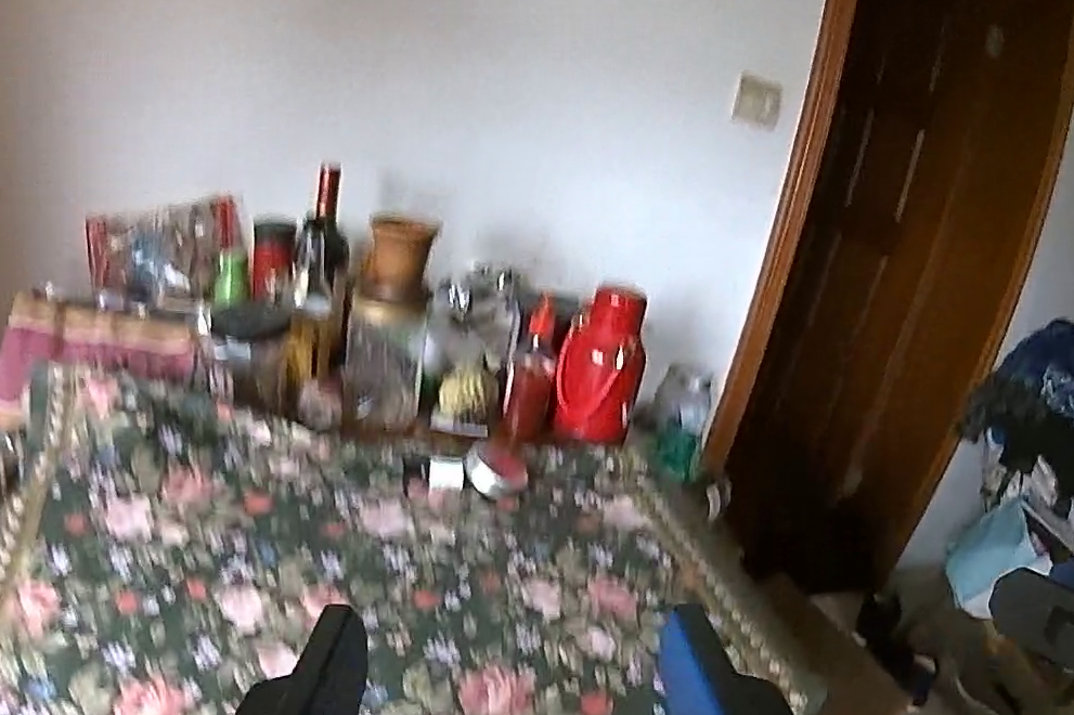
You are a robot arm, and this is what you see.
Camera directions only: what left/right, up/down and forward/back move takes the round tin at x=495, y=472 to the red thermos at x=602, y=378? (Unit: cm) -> right by 12.3 centimeters, up by 10.8 centimeters, forward by 9.4 centimeters
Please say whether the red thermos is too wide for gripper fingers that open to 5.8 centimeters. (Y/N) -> Y
